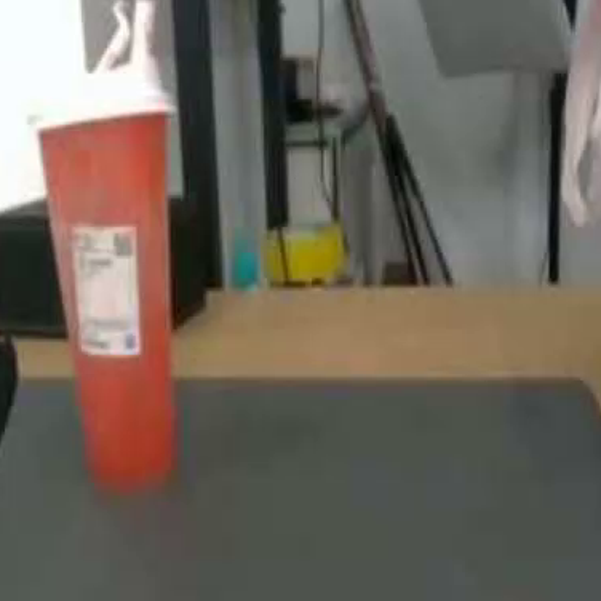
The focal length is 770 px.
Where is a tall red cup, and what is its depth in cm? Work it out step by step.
Position in the image: (106, 149)
Opposite edges: (54, 246), (166, 245)
Span in the image = sqrt((166 - 54)^2 + (246 - 245)^2) = 112 px
True span: about 6.7 cm
Depth = focal length * true span / span in the image = 770 * 6.7 / 112 = 46.1 cm
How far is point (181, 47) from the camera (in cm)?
102.1
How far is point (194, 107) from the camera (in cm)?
103.7
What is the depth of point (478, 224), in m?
3.160
